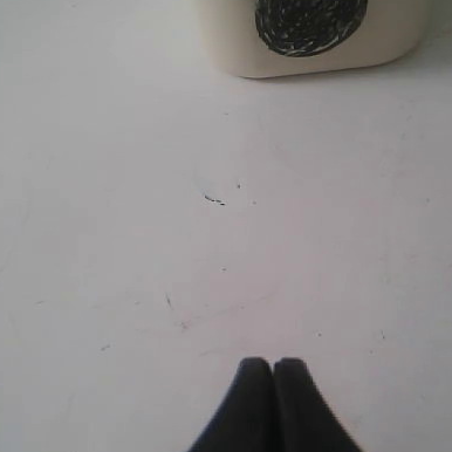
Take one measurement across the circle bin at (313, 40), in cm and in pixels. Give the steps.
Actual size ≈ 13.6 cm
Edges: (203, 35), (422, 35)
Size in the image = 422 - 203 = 219 px
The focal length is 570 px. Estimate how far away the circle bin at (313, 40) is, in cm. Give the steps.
Depth = focal length × actual size / size in the image = 570 × 13.6 / 219 = 35.4 cm
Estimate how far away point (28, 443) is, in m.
0.221
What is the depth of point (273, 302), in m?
0.257
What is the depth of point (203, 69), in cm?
38.3
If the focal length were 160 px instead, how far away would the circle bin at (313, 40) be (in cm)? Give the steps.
Depth = focal length × actual size / size in the image = 160 × 13.6 / 219 = 9.9 cm
